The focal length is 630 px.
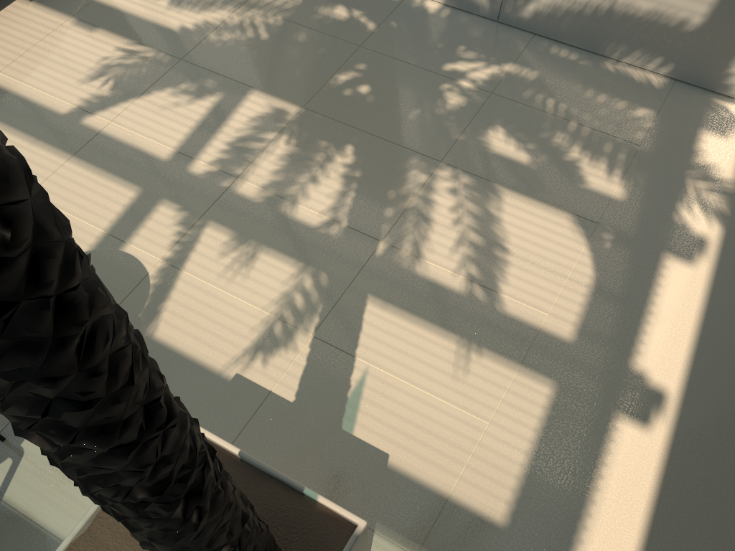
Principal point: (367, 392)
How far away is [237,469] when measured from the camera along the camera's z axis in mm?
2626

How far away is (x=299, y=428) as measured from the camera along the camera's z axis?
3.38 metres

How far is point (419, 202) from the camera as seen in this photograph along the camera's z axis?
13.6 ft

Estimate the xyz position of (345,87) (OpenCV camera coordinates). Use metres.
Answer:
(-0.16, -2.28, 4.69)

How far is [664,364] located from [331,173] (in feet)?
8.03

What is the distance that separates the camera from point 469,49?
4.87 metres

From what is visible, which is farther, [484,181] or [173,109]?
[173,109]

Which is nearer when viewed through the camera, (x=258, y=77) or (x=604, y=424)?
(x=604, y=424)

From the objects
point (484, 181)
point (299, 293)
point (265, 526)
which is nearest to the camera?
point (265, 526)

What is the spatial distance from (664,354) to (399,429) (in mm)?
1587

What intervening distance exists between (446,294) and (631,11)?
2703 millimetres

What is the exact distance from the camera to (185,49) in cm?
492

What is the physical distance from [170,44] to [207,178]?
5.08 feet

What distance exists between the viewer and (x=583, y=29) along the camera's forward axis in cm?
476

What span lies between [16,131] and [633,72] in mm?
4570

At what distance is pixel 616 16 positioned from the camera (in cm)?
460

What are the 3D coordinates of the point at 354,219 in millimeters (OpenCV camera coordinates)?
(-86, -1121, 4075)

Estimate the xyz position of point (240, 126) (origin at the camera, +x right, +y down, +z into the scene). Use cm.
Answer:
(-92, -191, 450)

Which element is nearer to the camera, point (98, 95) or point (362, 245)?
point (362, 245)

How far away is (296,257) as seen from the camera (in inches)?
155

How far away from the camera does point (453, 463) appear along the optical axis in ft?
10.8

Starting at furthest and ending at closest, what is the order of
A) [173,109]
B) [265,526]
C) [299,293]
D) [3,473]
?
1. [173,109]
2. [299,293]
3. [3,473]
4. [265,526]

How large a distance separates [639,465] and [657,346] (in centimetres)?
77
